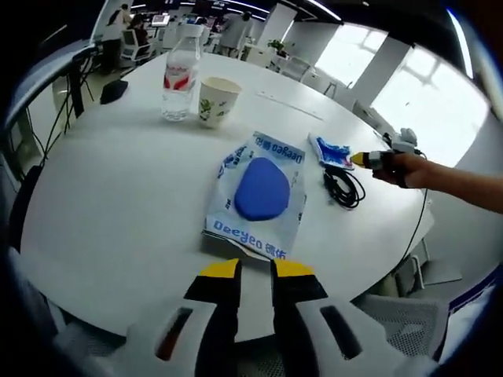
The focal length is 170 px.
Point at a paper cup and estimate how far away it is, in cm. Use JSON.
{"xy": [218, 94], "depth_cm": 22.3}
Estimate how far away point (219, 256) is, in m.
0.163
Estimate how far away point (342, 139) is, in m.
0.541
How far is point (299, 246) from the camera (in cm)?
20.7
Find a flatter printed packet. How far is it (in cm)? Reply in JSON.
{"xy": [269, 237], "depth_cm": 19.2}
